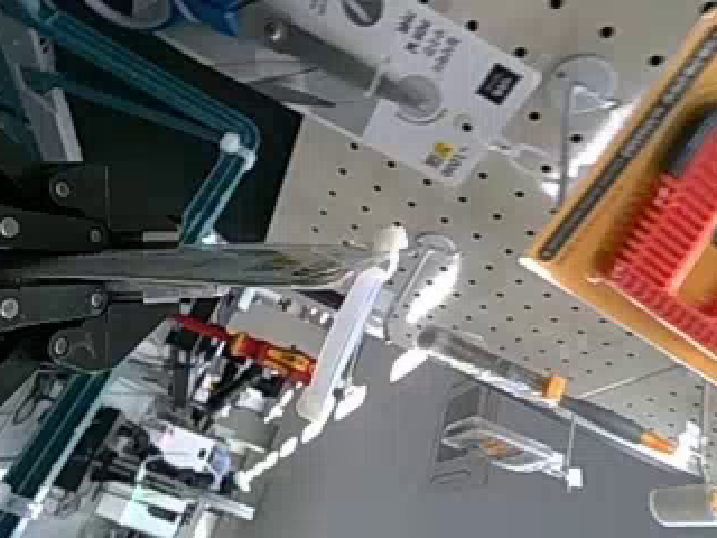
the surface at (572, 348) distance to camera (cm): 47
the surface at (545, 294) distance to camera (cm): 42
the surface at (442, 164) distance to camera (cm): 23
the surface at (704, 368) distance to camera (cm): 23
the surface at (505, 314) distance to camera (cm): 46
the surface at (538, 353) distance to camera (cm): 50
